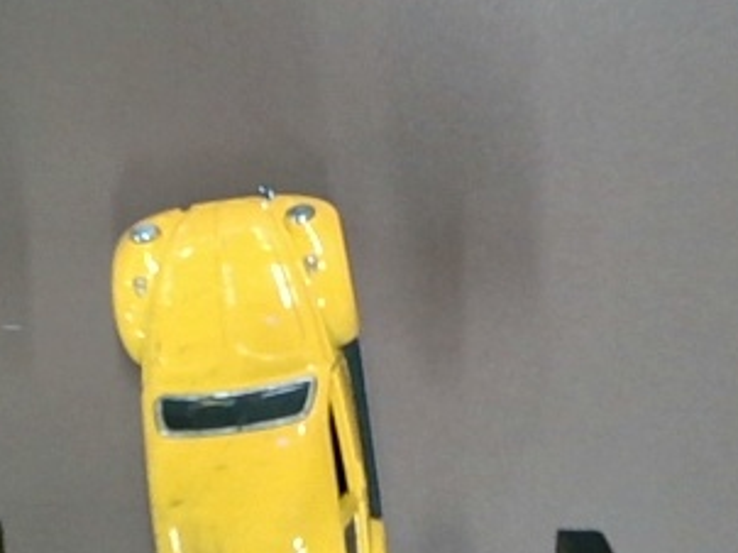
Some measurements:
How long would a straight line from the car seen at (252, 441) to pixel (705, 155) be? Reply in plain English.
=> About 10.8 cm apart.
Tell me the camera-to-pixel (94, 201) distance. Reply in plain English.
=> It's about 19.1 cm away.
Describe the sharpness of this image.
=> Slightly soft and grainy
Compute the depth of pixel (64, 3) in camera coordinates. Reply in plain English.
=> Roughly 18.7 cm from the viewpoint.
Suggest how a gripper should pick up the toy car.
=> Grip it gently across its sides
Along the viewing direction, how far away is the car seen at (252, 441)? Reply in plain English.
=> It's about 16.0 cm away.
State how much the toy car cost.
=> Can't tell the price from a photo
